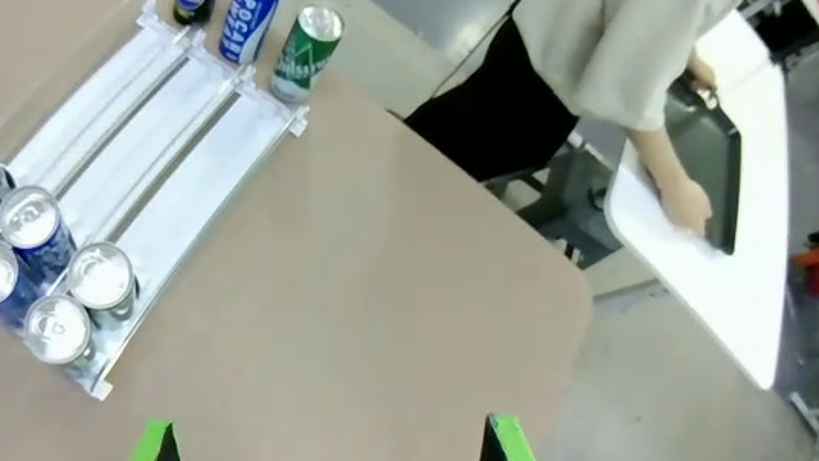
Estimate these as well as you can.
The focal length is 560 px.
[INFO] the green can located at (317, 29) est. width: 4.7 centimeters
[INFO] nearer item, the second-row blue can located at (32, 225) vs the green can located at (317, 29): The second-row blue can
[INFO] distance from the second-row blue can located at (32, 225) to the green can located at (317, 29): 33.2 centimeters
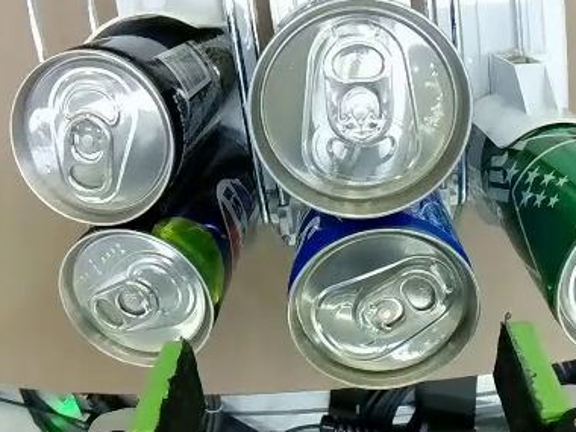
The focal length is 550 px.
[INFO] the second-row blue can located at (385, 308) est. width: 5.0 centimeters
